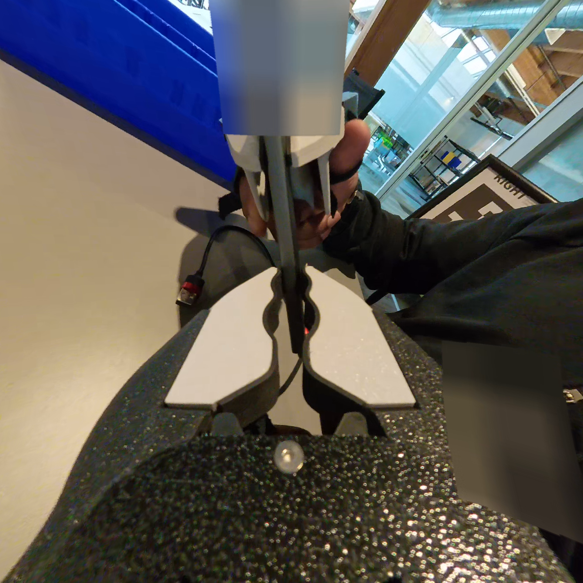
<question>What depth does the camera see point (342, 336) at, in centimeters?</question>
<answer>8.5</answer>
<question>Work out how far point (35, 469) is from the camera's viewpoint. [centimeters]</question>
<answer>10.6</answer>
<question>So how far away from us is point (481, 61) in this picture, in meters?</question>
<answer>3.539</answer>
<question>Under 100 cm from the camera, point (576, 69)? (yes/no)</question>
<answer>no</answer>
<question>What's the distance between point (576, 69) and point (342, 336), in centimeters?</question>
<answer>595.1</answer>
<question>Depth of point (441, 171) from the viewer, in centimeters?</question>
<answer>468.1</answer>
